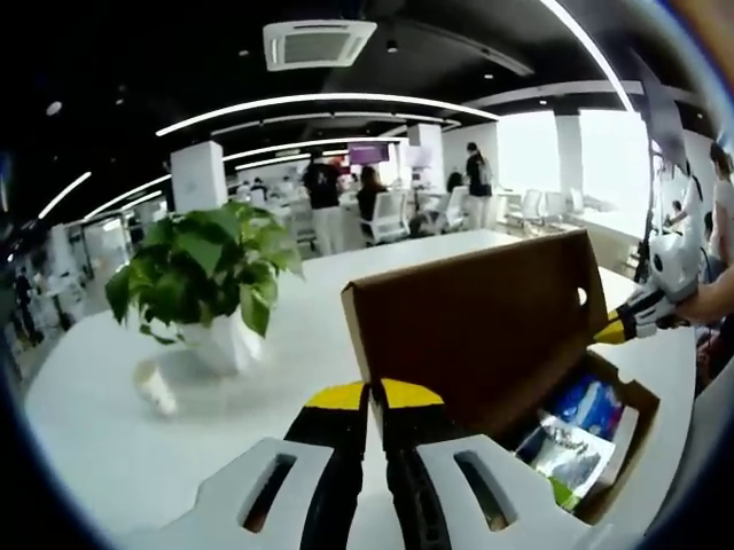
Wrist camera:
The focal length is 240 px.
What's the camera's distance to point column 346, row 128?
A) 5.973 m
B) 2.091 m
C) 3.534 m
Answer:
A) 5.973 m
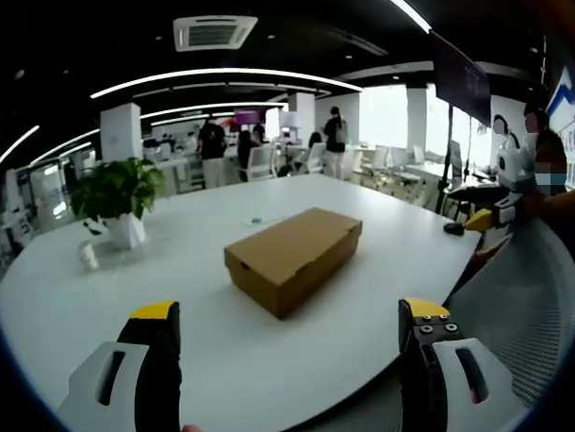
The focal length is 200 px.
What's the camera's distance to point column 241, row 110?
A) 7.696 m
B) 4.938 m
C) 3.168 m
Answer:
C) 3.168 m
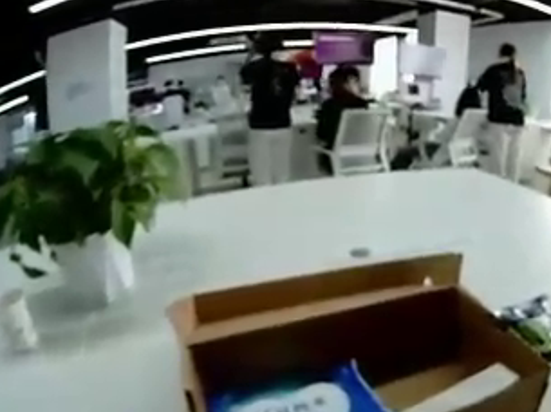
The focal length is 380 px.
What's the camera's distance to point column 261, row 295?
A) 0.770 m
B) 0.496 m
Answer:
B) 0.496 m
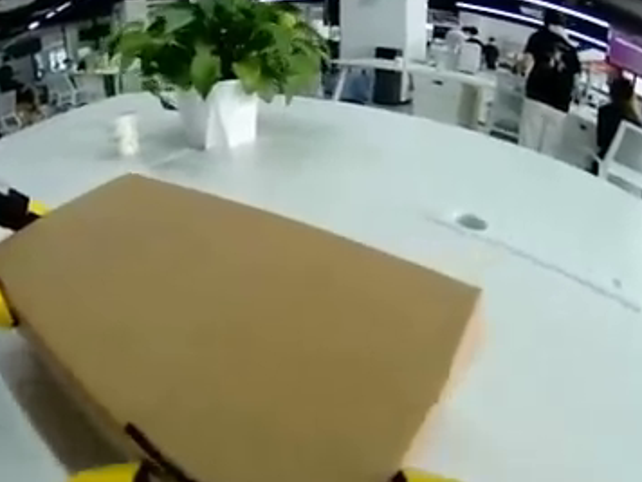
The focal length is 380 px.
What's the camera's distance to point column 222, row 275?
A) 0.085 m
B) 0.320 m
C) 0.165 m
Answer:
C) 0.165 m
